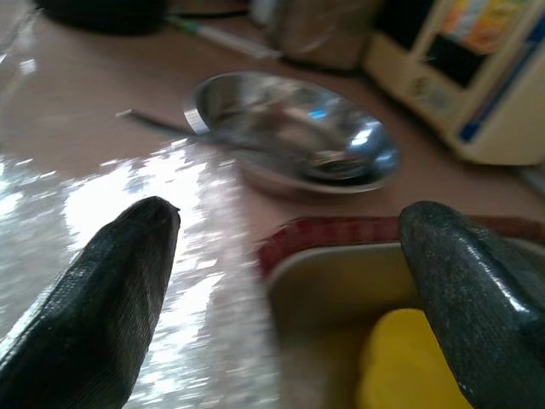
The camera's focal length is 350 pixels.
[request] Which one is more in the foreground, the surface at <513, 264> or the surface at <293, 198>?
[reply] surface at <513, 264>
[request] How far away from the viewer does the surface at <530, 123> sit (centimeters)?
[reply] 29.2
[request] Distance of the surface at <451, 273> from the lens (centimeters)?
[reply] 7.1
[request] Compute the depth of the surface at <212, 100> in camera coordinates. Give it in centimeters.
[reply] 26.8
[request] Checking: how far is the surface at <311, 167> from my camera right now (centimeters)?
[reply] 26.3
[request] Using depth, how far is the surface at <451, 273> from the surface at <293, 198> (centimeters)?
[reply] 16.9
[request] Find the real distance, not the image one, between the surface at <212, 100> and the surface at <535, 106>. Give it in centimeters.
[reply] 26.5
